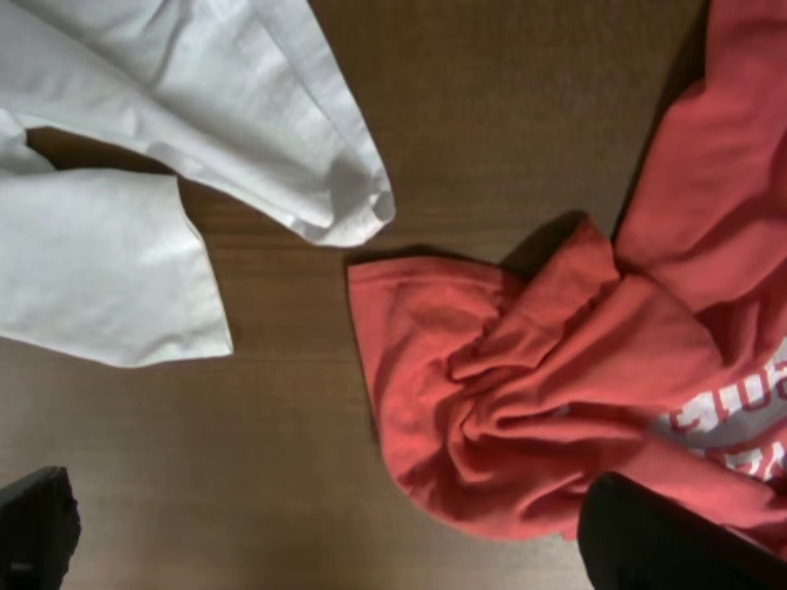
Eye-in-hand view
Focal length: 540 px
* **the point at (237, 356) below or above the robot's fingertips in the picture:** Above
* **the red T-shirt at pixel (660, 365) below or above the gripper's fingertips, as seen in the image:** Above
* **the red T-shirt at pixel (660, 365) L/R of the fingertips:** Right
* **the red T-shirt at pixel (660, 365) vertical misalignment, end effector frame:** Down by 8.8 cm
